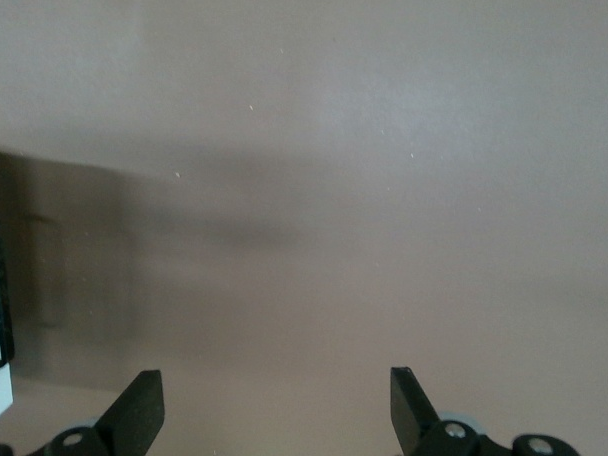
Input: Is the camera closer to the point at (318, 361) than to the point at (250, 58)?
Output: no
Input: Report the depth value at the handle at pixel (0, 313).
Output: roughly 41.8 centimeters
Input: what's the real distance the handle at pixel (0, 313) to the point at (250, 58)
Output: roughly 41.0 centimeters
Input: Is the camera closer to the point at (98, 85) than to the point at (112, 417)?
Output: no
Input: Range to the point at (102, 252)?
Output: roughly 55.4 centimeters
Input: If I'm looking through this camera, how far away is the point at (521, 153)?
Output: roughly 48.5 centimeters
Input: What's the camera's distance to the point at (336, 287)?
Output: roughly 54.3 centimeters
